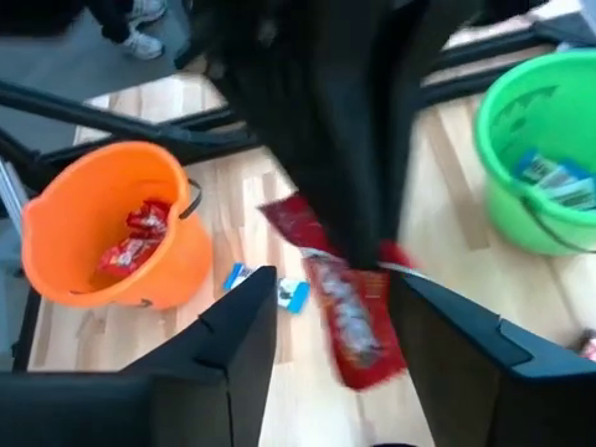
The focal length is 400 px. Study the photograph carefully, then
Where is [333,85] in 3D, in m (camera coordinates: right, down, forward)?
(0.008, -0.033, 0.095)

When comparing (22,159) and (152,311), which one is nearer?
(152,311)

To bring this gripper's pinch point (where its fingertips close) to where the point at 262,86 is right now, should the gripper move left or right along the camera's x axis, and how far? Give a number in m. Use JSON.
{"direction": "left", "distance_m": 0.023}

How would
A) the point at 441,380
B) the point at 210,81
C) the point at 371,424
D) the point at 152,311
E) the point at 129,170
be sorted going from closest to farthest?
the point at 441,380 → the point at 210,81 → the point at 371,424 → the point at 129,170 → the point at 152,311

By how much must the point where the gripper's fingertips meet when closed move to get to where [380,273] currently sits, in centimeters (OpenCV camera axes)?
(1.1, -0.3, 0.9)

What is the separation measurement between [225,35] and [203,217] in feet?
1.43

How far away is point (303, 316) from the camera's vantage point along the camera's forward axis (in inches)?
16.82

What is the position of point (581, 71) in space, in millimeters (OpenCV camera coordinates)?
(248, -133, 341)

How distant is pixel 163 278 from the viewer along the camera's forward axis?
37.1 cm

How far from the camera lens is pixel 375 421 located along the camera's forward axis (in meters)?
0.37

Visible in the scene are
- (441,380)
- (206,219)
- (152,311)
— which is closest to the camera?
(441,380)

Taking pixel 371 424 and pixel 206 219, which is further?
pixel 206 219

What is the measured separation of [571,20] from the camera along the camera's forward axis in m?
0.49

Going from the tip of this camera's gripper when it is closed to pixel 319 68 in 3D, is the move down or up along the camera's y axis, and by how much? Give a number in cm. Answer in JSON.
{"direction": "up", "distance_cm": 5.3}

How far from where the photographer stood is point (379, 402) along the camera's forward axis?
1.222 feet

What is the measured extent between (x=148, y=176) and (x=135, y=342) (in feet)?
0.61

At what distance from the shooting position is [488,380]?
2.41 inches

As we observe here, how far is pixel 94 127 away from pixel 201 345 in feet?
1.61

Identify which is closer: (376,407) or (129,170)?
(376,407)

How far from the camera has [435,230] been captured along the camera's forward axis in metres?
0.43

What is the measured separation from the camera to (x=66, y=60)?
235.3 cm

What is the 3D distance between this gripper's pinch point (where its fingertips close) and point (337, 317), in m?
0.02

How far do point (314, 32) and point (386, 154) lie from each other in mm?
41

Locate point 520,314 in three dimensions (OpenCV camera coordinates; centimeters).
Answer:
(21.2, 8.7, 37.6)

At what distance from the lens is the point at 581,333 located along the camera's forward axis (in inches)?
14.06

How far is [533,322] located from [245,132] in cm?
39.7

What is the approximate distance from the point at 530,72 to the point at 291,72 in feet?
1.09
